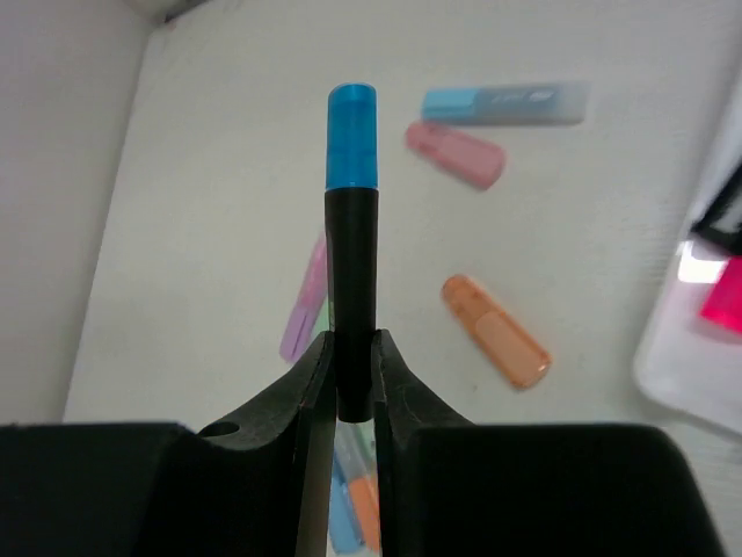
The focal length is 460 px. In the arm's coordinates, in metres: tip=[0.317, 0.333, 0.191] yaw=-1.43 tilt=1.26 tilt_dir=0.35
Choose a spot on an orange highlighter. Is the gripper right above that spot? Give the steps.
Orange highlighter: at (511, 348)
Going straight down, the gripper lands at: (510, 383)
Offset right in the picture ≈ 0.005 m
Offset up in the picture ≈ 0.020 m
Picture right, in the arm's axes = (cos(yaw), sin(yaw)) = (cos(-1.43), sin(-1.43)) = (0.140, -0.990)
Picture up, in the arm's axes = (-sin(yaw), cos(yaw)) = (0.990, 0.140)
Move = offset right · picture right + offset up · picture up = 0.005 · (0.140, -0.990) + 0.020 · (0.990, 0.140) = (0.021, -0.002) m
New position = tip + move = (0.317, 0.333) + (0.021, -0.002) = (0.338, 0.331) m
Length of the move = √(0.021² + (-0.002)²) = 0.021 m
Lined up (within 0.02 m)? 0.021 ≥ 0.02, so no
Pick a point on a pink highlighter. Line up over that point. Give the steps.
Pink highlighter: at (475, 159)
Going straight down, the gripper lands at: (510, 383)
Offset right in the picture ≈ -0.005 m
Offset up in the picture ≈ 0.152 m
Picture right, in the arm's axes = (cos(yaw), sin(yaw)) = (cos(-1.43), sin(-1.43)) = (0.140, -0.990)
Picture up, in the arm's axes = (-sin(yaw), cos(yaw)) = (0.990, 0.140)
Move = offset right · picture right + offset up · picture up = -0.005 · (0.140, -0.990) + 0.152 · (0.990, 0.140) = (0.150, 0.026) m
New position = tip + move = (0.317, 0.333) + (0.150, 0.026) = (0.467, 0.359) m
Length of the move = √(0.150² + 0.026²) = 0.152 m
Lined up to begin with (within 0.02 m)? 0.152 ≥ 0.02, so no
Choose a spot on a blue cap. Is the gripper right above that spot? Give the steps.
Blue cap: at (351, 103)
Going straight down, the gripper lands at: (510, 383)
Offset right in the picture ≈ 0.021 m (measured in the arm's xy plane; from this camera angle, the point appears left of the landing spot)
Offset up in the picture ≈ 0.063 m
Picture right, in the arm's axes = (cos(yaw), sin(yaw)) = (cos(-1.43), sin(-1.43)) = (0.140, -0.990)
Picture up, in the arm's axes = (-sin(yaw), cos(yaw)) = (0.990, 0.140)
Move = offset right · picture right + offset up · picture up = 0.021 · (0.140, -0.990) + 0.063 · (0.990, 0.140) = (0.065, -0.012) m
New position = tip + move = (0.317, 0.333) + (0.065, -0.012) = (0.382, 0.321) m
Length of the move = √(0.065² + (-0.012)²) = 0.066 m
Lined up (within 0.02 m)? 0.066 ≥ 0.02, so no
